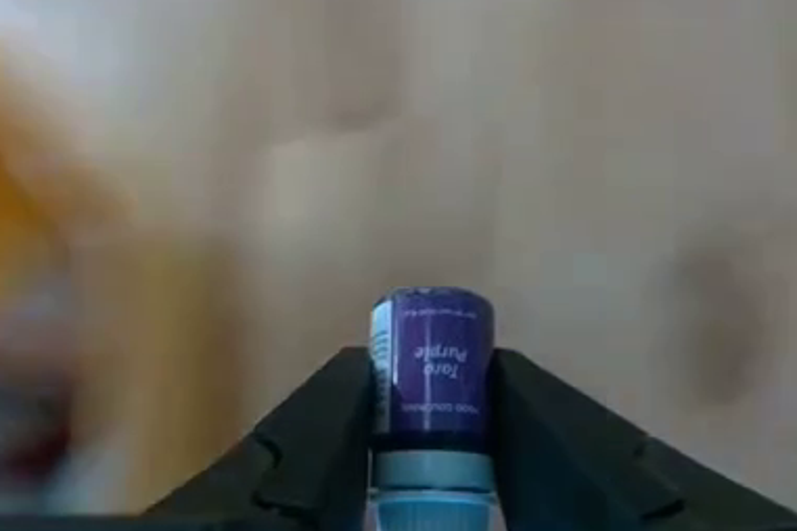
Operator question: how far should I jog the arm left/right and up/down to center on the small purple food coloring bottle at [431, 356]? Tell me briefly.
The offset is 0.2 cm to the left and 1.2 cm up.
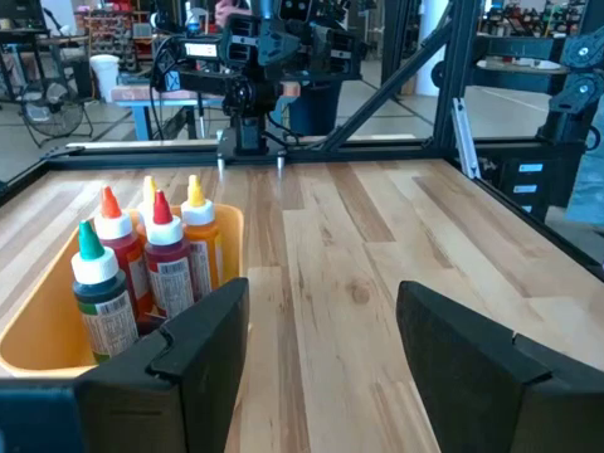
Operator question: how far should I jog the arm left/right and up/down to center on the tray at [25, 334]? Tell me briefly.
The offset is 17.7 cm to the left and 9.1 cm down.
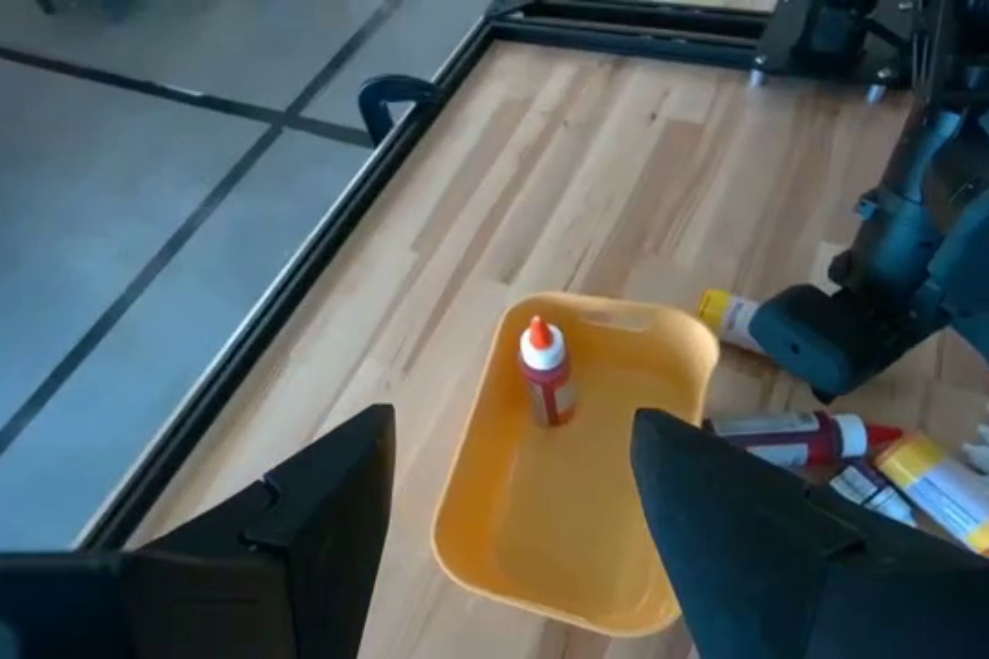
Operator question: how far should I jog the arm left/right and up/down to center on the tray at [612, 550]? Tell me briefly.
The offset is 8.5 cm to the right and 21.6 cm down.
